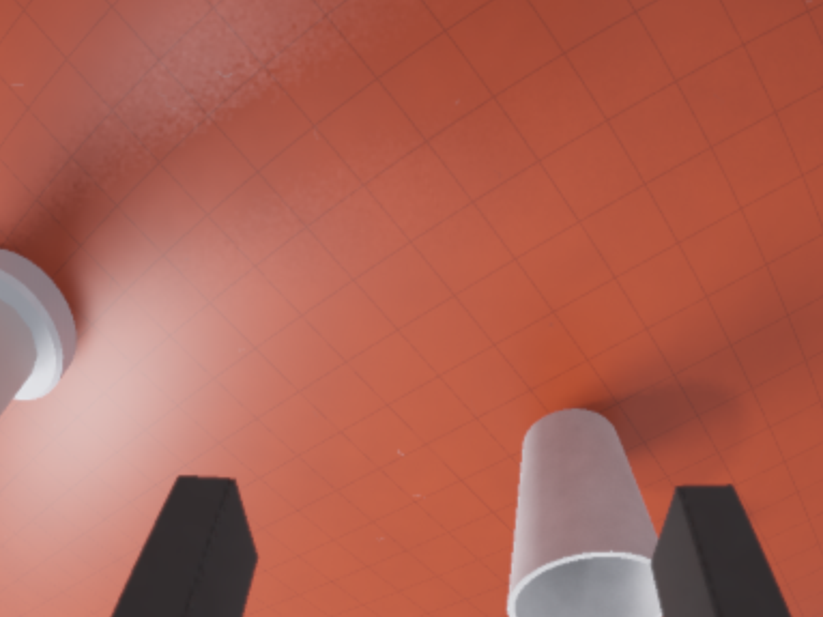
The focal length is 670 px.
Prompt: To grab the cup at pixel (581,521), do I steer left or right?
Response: The answer is right.

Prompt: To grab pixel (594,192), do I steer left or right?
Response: The answer is right.

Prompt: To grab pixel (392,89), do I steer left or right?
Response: The answer is left.

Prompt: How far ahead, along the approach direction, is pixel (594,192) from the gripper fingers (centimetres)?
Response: About 19.8 centimetres along the axis.

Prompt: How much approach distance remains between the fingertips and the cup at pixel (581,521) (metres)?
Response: 0.115 metres from the fingertips.

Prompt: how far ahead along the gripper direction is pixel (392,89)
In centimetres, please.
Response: Looks like 19.9 centimetres.

